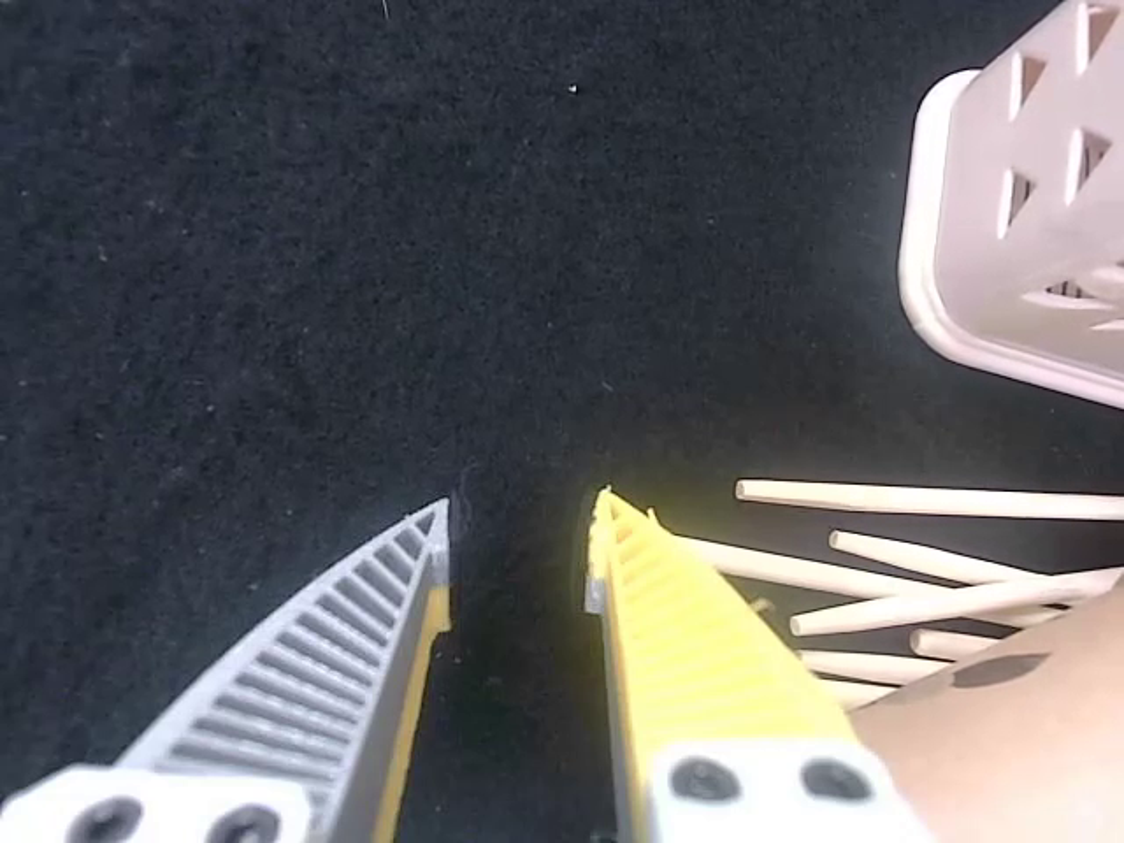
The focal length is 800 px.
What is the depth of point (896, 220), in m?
0.18
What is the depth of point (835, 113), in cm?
18.1
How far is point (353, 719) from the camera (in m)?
0.09
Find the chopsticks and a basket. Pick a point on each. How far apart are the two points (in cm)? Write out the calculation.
Chopsticks: at (914, 562), depth ≈ 16.5 cm
Basket: at (1028, 230), depth ≈ 13.9 cm
Gap in the image plane ≈ 6.3 cm
Depth gap = 16.5 − 13.9 = 2.6 cm
Straight-line distance = √(gap in the image plane² + depth gap²) = √(6.3² + 2.6²) = 6.8 cm
